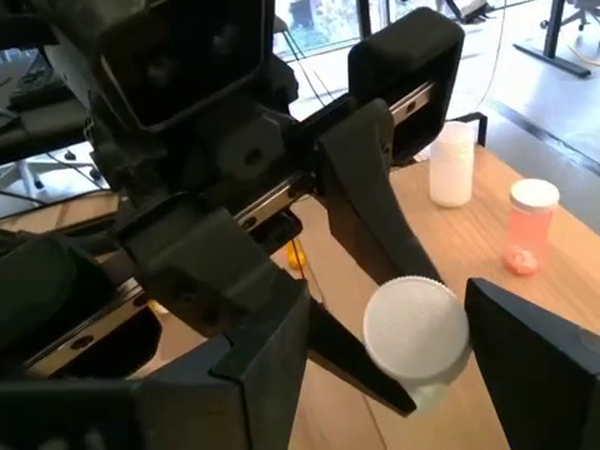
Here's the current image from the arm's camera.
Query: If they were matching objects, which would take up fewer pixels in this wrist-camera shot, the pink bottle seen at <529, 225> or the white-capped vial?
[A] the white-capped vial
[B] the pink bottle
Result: [B] the pink bottle
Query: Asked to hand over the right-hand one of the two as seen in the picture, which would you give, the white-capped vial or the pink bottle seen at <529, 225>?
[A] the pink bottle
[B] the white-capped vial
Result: [A] the pink bottle
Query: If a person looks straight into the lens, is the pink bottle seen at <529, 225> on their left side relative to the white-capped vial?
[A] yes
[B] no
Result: [A] yes
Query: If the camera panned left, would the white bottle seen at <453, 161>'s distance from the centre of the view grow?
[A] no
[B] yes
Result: [B] yes
